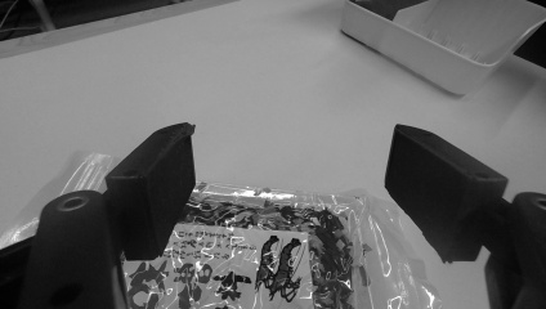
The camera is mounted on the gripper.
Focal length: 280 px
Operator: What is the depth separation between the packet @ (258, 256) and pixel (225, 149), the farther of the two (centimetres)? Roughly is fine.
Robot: 7
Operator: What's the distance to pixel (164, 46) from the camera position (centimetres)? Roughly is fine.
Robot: 35
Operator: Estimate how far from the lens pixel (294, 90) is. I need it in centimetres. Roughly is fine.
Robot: 33
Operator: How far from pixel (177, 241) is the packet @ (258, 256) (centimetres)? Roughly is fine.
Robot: 5
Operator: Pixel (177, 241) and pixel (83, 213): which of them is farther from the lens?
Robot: pixel (177, 241)
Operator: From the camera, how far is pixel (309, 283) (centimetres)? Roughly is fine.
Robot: 18
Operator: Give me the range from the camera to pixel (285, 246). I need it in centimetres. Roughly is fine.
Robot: 19
